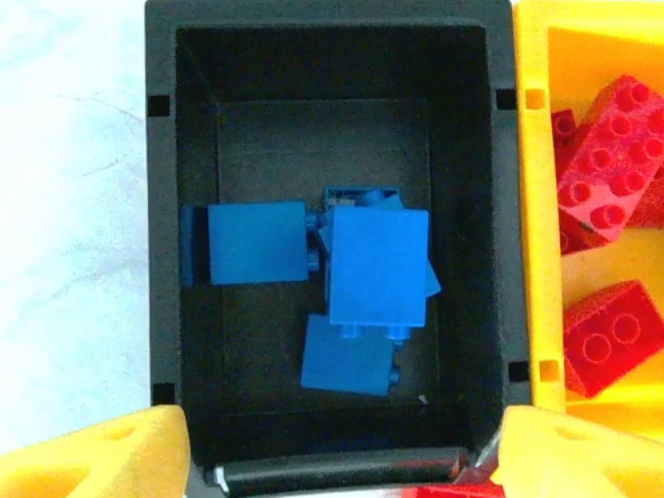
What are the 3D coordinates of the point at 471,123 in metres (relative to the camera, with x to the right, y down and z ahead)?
(0.051, -0.046, 0.189)

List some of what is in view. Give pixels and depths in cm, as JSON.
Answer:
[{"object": "black container", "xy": [167, 183], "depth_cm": 16.3}, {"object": "yellow-orange container", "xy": [532, 196], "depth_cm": 16.8}]

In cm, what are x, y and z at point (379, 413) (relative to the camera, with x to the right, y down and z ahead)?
(2.2, 7.4, 23.8)

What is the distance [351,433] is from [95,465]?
161mm

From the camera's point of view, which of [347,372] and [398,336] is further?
[347,372]

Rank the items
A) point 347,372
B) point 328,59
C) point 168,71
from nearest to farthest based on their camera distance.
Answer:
point 168,71
point 328,59
point 347,372

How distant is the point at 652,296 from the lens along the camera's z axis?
249mm

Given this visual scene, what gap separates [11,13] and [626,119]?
0.889 ft

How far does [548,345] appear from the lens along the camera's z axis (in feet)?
0.550

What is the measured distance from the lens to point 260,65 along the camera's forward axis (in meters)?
0.196

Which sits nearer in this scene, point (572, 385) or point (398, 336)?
point (398, 336)

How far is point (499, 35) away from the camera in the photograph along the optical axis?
0.170m

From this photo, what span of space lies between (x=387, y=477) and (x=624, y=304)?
127 mm

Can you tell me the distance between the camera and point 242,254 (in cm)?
20.7

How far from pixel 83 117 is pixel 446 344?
0.193 metres

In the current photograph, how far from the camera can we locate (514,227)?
0.555 feet

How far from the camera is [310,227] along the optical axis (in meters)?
0.211

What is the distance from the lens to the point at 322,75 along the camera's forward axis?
20.9 centimetres
